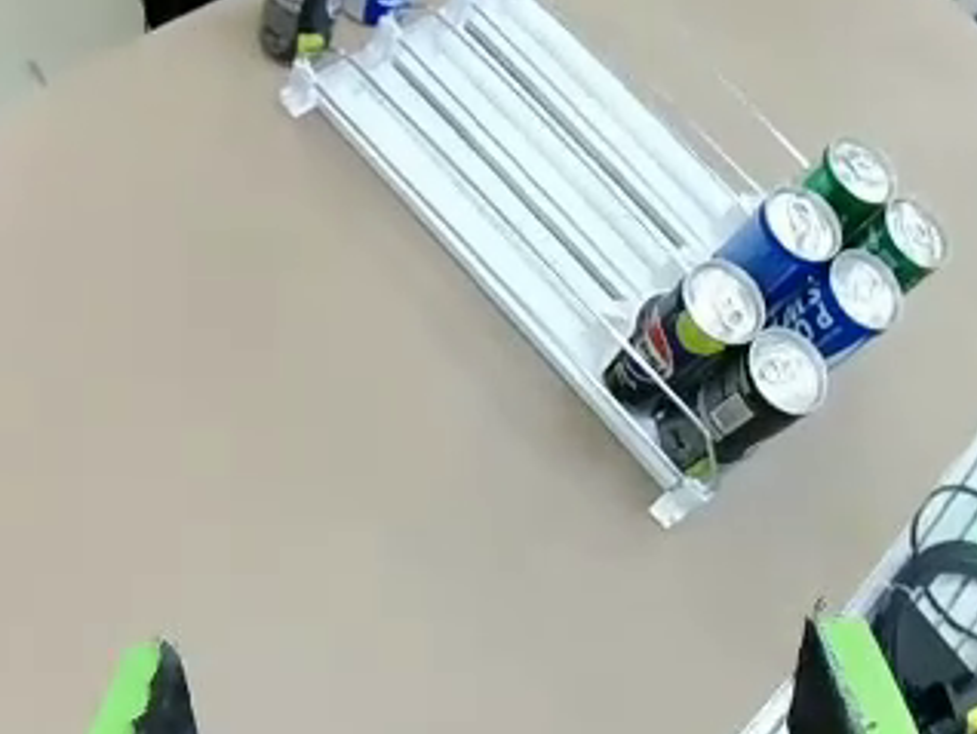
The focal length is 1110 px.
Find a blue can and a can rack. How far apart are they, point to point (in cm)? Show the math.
Blue can: pixel (846, 305), depth: about 60.6 cm
Can rack: pixel (572, 191), depth: about 76.0 cm
Offset in the image plane: about 16.2 cm
Depth offset = 76.0 - 60.6 = 15.4 cm
Distance = sqrt(offset in the image plane^2 + depth offset^2) = sqrt(16.2^2 + 15.4^2) = 22.4 cm
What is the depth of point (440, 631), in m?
0.609
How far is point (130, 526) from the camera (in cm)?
58.5
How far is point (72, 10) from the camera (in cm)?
183.9
